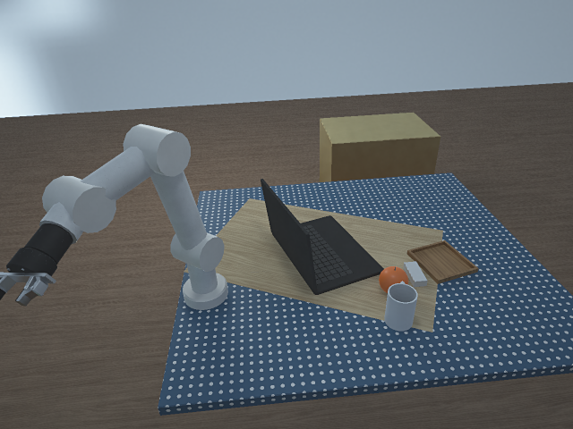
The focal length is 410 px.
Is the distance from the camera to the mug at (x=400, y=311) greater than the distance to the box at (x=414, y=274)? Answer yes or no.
No.
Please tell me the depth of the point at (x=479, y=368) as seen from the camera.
Its depth is about 33.5 inches.
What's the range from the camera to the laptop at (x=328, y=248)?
The laptop at (x=328, y=248) sits about 47.3 inches away.
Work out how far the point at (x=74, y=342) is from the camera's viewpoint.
Approximately 79.3 inches.
